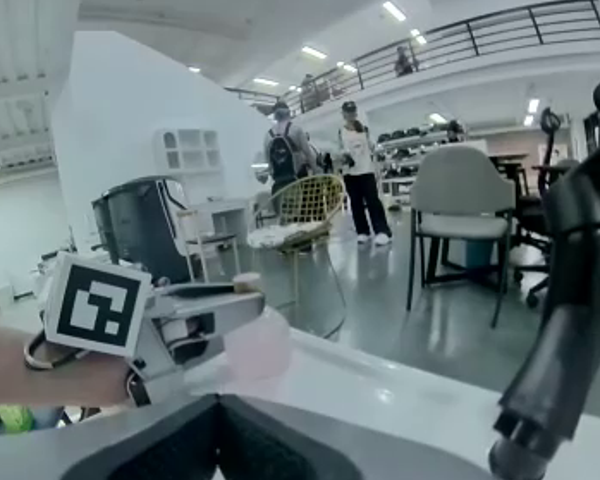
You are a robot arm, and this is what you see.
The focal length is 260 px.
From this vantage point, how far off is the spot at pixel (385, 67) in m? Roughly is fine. 5.5
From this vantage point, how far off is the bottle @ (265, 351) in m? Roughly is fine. 0.3
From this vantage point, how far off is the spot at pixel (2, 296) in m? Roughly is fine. 2.5
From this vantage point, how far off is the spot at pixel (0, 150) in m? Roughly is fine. 2.3
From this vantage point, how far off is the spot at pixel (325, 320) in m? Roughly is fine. 1.4
